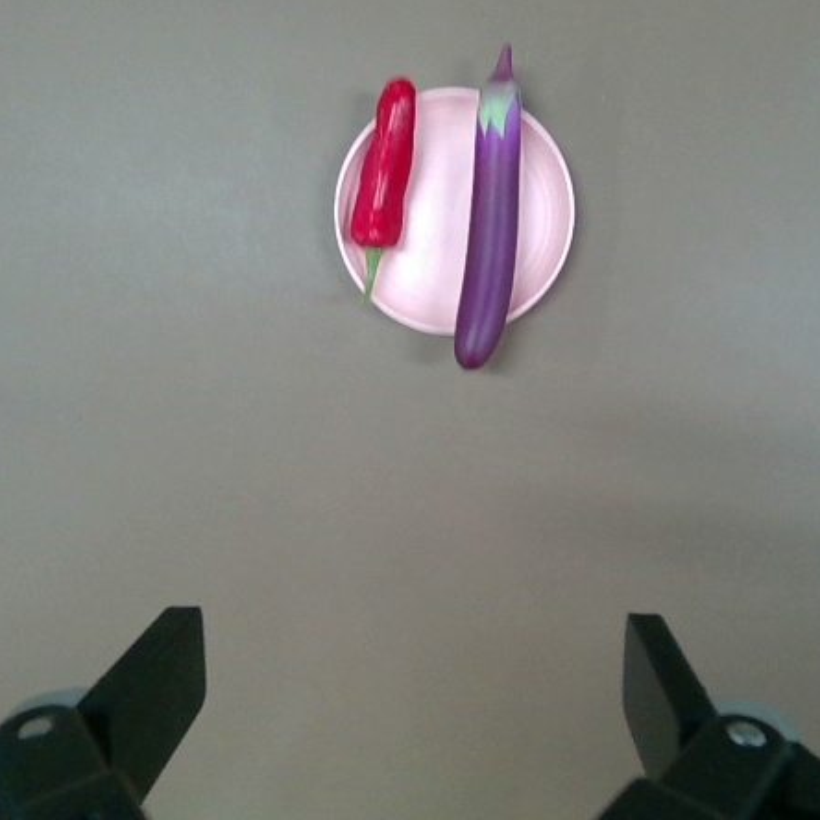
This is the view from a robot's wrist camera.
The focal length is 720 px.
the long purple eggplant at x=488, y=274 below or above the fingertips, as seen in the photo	above
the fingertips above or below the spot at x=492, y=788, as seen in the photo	above
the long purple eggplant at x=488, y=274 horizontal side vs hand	right
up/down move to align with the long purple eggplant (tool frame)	up: 11.3cm
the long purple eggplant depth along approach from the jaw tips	40.3cm
